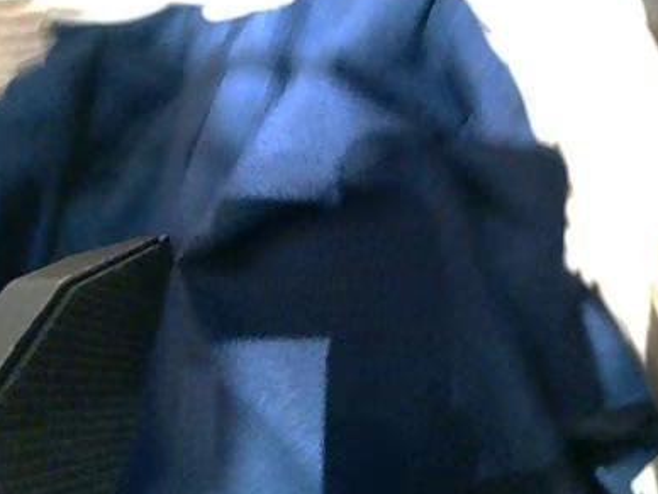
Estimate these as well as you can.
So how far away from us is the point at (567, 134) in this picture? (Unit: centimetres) 13.1 centimetres.
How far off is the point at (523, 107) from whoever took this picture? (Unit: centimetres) 13.6 centimetres.
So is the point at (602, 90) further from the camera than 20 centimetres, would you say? No.
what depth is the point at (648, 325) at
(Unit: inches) 4.8 inches.
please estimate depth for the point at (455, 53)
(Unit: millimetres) 140 millimetres.
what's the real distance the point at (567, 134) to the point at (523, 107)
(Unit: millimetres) 11 millimetres.
